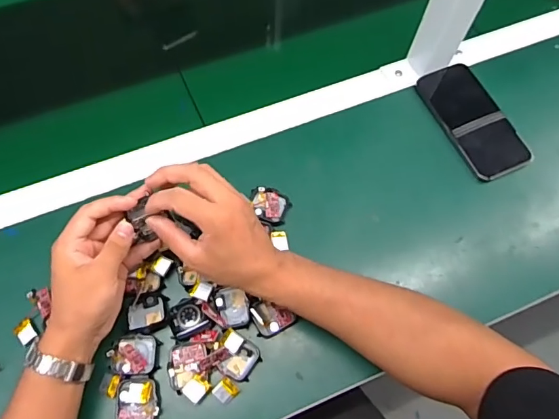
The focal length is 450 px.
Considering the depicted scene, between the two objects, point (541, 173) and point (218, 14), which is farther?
point (218, 14)

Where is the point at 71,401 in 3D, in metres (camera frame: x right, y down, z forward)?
(-0.180, 0.166, 0.388)

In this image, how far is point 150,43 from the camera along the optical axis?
46.09 inches

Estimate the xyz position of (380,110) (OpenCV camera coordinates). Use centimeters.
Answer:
(12.6, -12.4, 56.2)

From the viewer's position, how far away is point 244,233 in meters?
0.394

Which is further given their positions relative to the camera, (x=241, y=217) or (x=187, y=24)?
(x=187, y=24)

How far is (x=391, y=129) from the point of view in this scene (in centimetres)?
54.9

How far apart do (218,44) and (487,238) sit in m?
0.940

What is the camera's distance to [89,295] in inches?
14.97

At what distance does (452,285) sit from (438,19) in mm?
297

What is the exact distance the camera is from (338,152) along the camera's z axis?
0.541 metres

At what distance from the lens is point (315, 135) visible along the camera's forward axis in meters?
0.548

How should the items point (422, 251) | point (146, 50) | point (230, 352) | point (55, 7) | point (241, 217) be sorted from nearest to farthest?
1. point (241, 217)
2. point (230, 352)
3. point (422, 251)
4. point (55, 7)
5. point (146, 50)

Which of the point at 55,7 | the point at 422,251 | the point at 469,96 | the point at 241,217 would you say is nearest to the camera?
the point at 241,217

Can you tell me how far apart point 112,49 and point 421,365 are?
1.109 m

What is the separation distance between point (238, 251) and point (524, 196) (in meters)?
0.352

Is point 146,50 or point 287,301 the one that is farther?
point 146,50

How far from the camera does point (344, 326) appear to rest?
410 millimetres

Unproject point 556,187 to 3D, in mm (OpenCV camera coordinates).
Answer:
(324, -26, 533)

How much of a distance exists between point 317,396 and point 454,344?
13.9 centimetres

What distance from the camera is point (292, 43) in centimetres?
78.4

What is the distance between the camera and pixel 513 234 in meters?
0.510

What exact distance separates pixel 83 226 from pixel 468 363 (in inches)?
13.78
